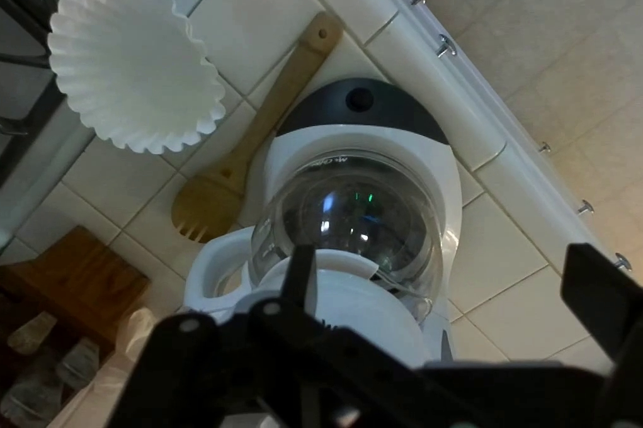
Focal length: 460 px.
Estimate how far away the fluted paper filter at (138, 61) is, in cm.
35.7
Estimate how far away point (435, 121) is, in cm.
41.8
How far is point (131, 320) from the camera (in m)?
0.56
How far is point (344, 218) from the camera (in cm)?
33.6
